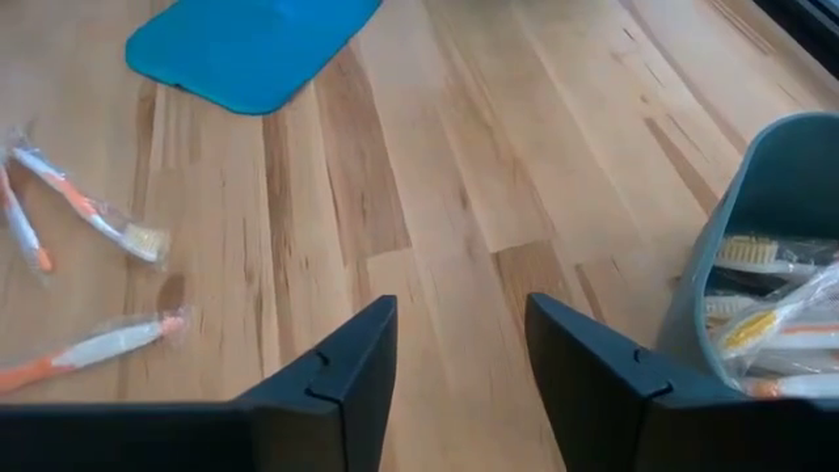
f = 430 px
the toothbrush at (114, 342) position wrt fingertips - Left: 7.7 inches; down: 3.5 inches; forward: 4.4 inches.
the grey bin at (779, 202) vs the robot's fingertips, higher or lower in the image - Higher.
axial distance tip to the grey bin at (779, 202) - 4.6 inches.
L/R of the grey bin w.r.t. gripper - Right.
